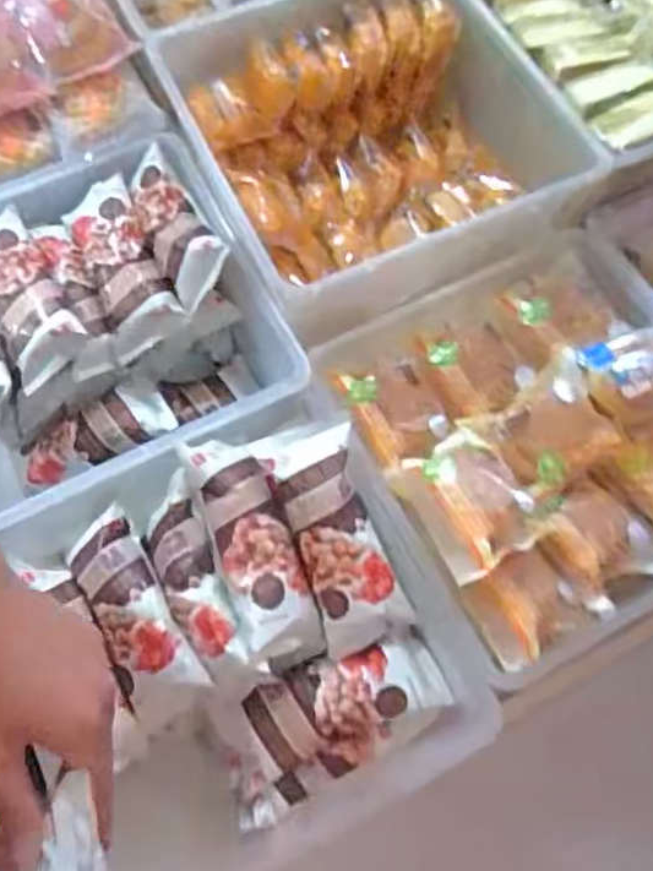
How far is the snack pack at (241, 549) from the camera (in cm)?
55.3
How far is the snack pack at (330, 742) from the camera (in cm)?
54.3
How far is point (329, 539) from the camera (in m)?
0.530
